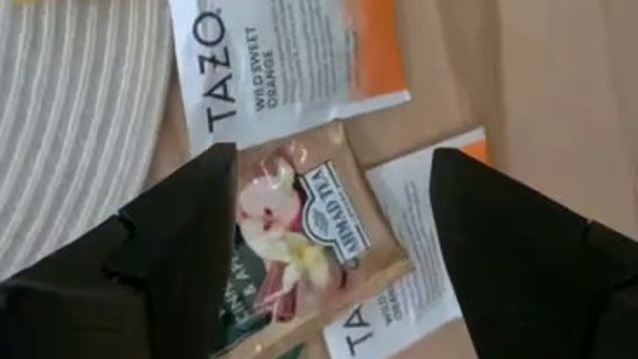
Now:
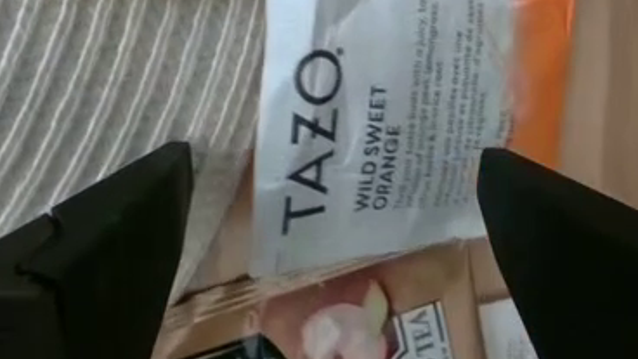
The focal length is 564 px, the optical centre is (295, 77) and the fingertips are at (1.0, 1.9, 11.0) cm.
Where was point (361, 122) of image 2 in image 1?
[245, 52]
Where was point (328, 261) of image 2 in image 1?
[247, 146]
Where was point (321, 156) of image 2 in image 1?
[224, 79]
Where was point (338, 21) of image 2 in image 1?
out of view
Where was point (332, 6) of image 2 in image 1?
out of view
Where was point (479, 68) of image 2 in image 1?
[319, 2]
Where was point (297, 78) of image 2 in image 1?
[195, 32]
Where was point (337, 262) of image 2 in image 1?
[253, 147]
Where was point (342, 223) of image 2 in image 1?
[250, 119]
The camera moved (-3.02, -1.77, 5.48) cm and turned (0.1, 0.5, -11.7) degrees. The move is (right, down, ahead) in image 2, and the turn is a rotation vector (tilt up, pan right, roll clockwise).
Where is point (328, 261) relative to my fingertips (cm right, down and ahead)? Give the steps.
Same point in image 1: (247, 146)
Lens distortion: small
With the camera's turn undone = (247, 146) rotated by (-0.1, -0.5, 11.7) degrees = (229, 135)
Disparity in y = 135 - 261 = -126 px
Pixels from centre = 135 - 77 = 58 px
Depth = (focal length × move down - pixels from centre × move ahead) / disparity = (564 × (-1.77) - 58 × 5.48) / (-126) = (-998.28 - 317.84) / (-126) = -1316.12 / (-126) = 10.4 cm
Right of the camera = (x - centre x) × depth / focal length = (328 - 295) × 10.4 / 564 = 0.6 cm
Down from the camera = (y - centre y) × depth / focal length = (261 - 77) × 10.4 / 564 = 3.4 cm
From the fingertips = (right, down, depth) - fingertips = (0.6, 3.4, 10.4) - (1.0, 1.9, 11.0) = (-0.4, 1.5, -0.6) cm
If I closed now, would that point be between the fingertips? maybe
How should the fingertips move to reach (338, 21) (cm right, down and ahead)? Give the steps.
Same point in image 1: out of view, so can't triangulate
Estimated depth ≈ 10.1 cm
Right of the camera = (x - centre x) × depth / focal length = (338 - 295) × 10.1 / 564 = 0.8 cm
Down from the camera = (y - centre y) × depth / focal length = (21 - 77) × 10.1 / 564 = -1.0 cm
From the fingertips = (right, down, depth) - fingertips = (0.8, -1.0, 10.1) - (1.0, 1.9, 11.0) = (-0.2, -2.9, -0.9) cm
If I closed now, would that point be between the fingertips? no
